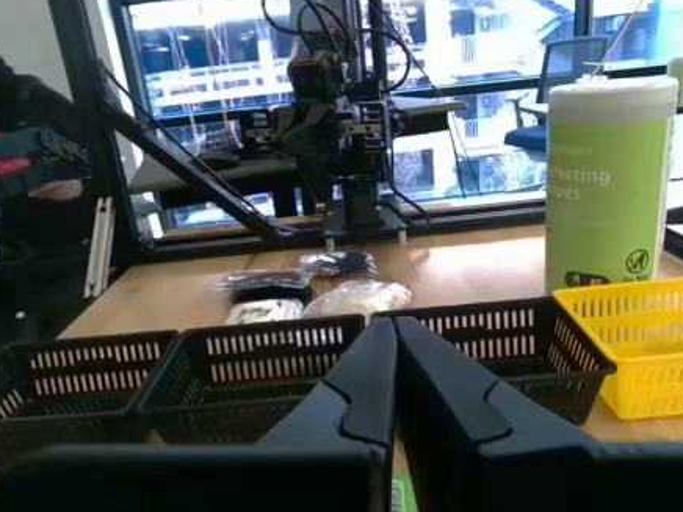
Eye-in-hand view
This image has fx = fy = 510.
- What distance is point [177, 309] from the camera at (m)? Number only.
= 0.60
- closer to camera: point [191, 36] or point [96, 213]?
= point [96, 213]
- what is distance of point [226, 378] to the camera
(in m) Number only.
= 0.43
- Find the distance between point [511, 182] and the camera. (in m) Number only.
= 3.65
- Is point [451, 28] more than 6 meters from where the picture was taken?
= no
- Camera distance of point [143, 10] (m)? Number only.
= 3.43
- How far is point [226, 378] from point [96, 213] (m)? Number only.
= 0.47
